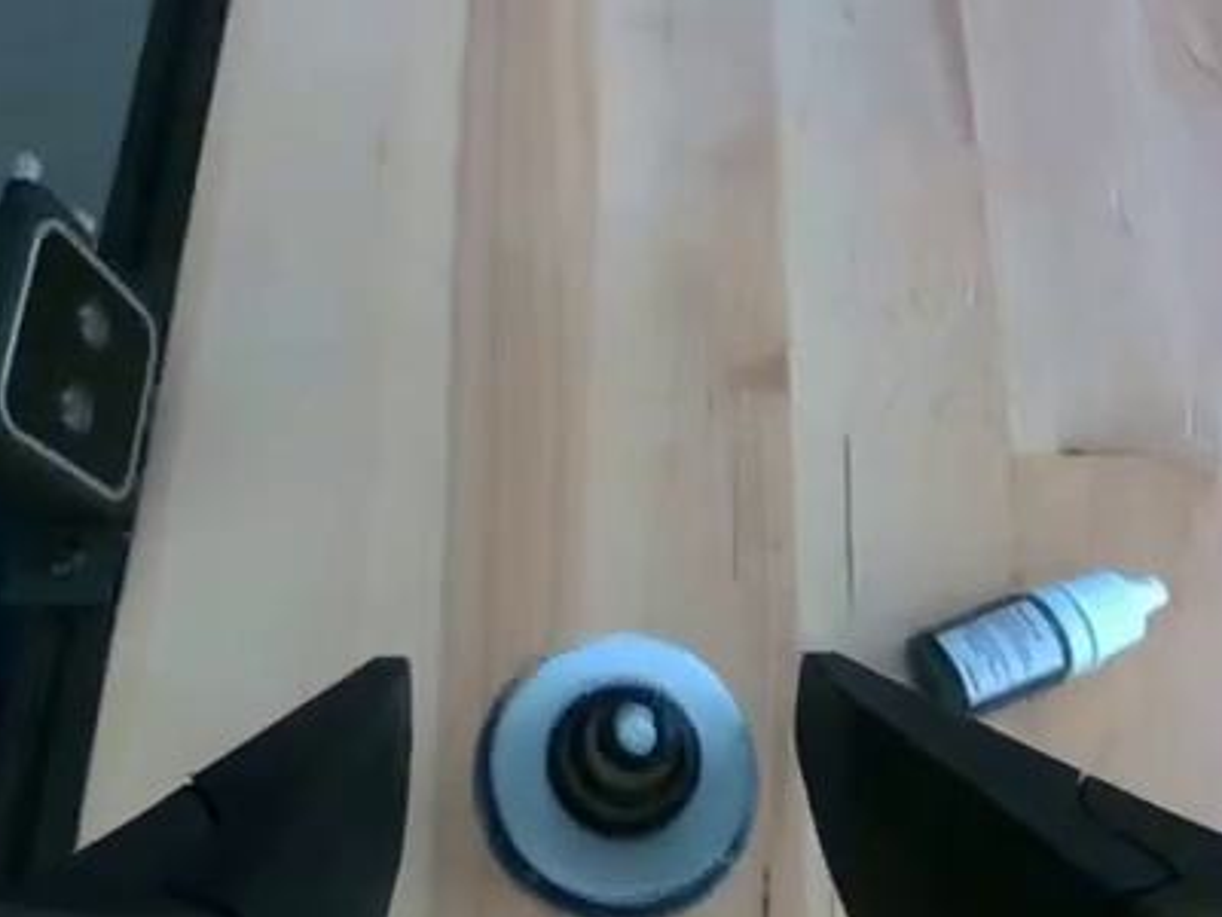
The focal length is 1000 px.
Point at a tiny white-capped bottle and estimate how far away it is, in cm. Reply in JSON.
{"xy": [1037, 637], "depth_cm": 18.1}
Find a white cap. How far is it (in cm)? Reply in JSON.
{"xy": [1104, 603], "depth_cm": 18.4}
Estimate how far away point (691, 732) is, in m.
0.099
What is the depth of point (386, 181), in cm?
23.9
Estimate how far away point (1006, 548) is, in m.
0.204
